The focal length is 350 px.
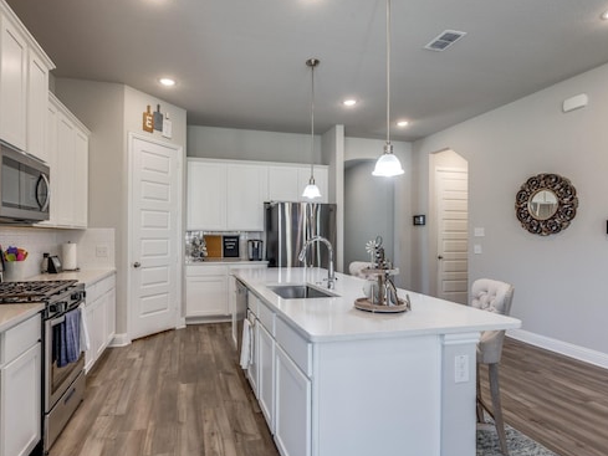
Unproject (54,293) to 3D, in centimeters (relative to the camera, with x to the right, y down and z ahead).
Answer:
(-150, 40, 195)

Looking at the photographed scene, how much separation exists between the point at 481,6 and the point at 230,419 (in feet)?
11.3

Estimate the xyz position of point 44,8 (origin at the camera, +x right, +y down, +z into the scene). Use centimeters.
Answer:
(-195, -165, 249)

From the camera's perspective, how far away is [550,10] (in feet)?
9.11

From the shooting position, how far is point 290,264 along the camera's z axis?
5.01 meters

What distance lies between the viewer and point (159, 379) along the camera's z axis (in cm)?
292

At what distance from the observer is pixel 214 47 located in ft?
10.3

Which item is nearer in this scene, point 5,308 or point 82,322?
point 5,308

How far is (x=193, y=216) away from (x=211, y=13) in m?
2.86

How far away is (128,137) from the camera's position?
384cm

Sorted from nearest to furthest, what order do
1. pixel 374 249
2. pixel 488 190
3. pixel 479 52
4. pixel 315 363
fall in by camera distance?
pixel 315 363, pixel 374 249, pixel 479 52, pixel 488 190

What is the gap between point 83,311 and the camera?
236cm

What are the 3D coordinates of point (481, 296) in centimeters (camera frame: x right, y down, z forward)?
(117, 46, 242)

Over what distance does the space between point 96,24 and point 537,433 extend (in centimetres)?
435

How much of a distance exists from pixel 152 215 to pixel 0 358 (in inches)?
112

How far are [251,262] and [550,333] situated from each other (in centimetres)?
365

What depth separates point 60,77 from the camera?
11.9 ft

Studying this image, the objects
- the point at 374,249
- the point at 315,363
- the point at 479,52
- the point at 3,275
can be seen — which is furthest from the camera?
the point at 479,52

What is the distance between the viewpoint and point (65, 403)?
6.89 feet

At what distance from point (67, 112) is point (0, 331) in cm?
235

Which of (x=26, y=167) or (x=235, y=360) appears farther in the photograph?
(x=235, y=360)

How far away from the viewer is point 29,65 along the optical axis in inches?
85.6

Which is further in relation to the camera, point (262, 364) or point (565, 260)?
point (565, 260)
